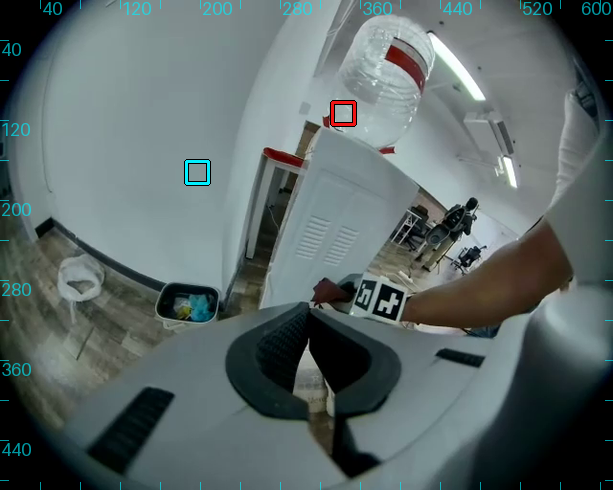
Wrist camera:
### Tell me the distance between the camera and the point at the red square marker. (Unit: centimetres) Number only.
27.2

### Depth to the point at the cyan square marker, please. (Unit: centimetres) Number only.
31.1

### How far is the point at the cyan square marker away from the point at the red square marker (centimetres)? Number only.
39.8

